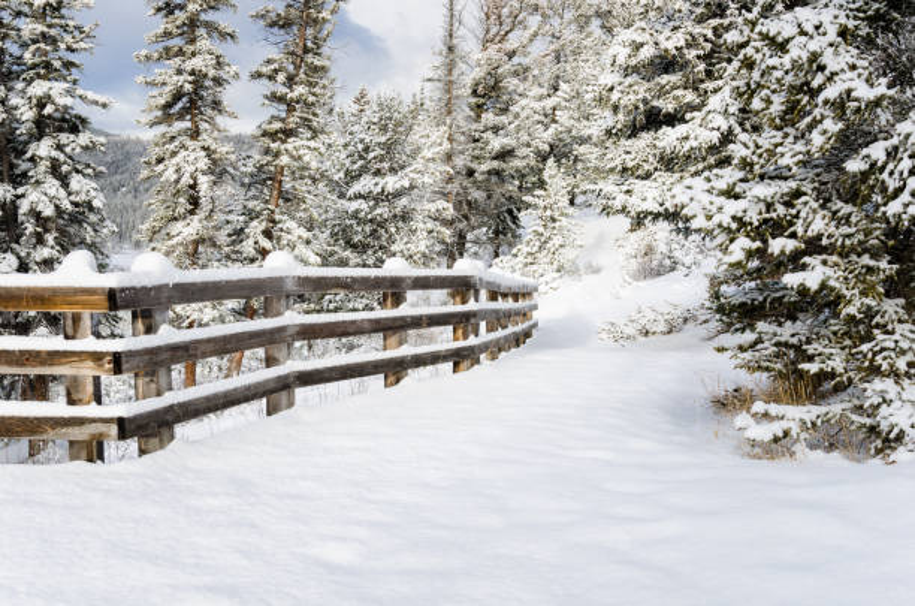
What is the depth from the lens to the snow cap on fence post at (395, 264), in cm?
688.7
